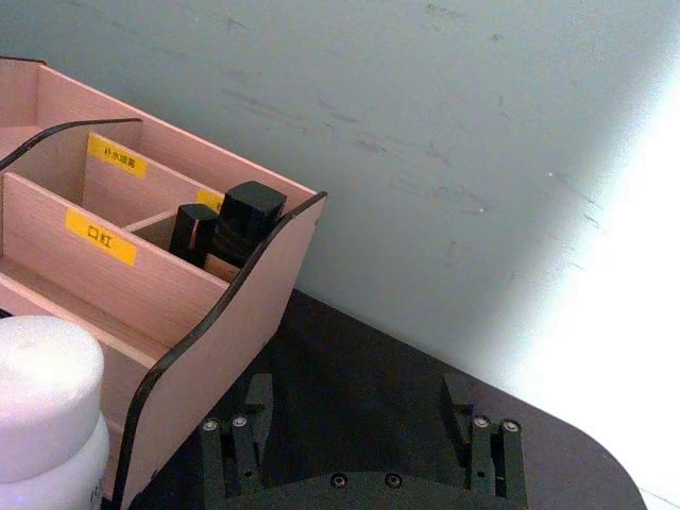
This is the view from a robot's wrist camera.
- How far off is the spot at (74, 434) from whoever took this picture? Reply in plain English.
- Roughly 4.2 inches from the viewpoint.
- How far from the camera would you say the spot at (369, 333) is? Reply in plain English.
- Close to 16.6 inches.
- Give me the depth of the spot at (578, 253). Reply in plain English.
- It's roughly 14.6 inches from the lens.
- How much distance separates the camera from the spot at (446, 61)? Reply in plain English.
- About 13.6 inches.
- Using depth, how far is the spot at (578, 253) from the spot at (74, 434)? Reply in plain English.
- 15.4 inches
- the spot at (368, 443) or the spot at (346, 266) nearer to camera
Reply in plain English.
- Pretty sure it's the spot at (368, 443).
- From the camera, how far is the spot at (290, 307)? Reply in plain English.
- About 16.3 inches from the camera.
